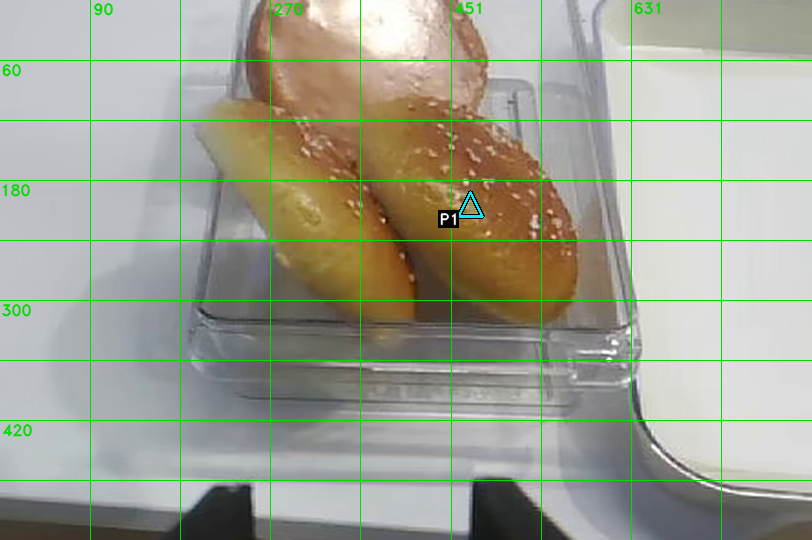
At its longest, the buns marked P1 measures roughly 9.4 centimeters.
